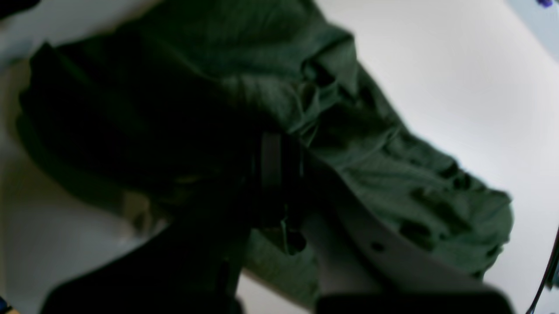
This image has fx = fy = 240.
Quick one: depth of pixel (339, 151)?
16.2 centimeters

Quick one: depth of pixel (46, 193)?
15.0 centimeters

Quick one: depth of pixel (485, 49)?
28.1 centimeters

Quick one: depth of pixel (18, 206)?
14.6 centimeters

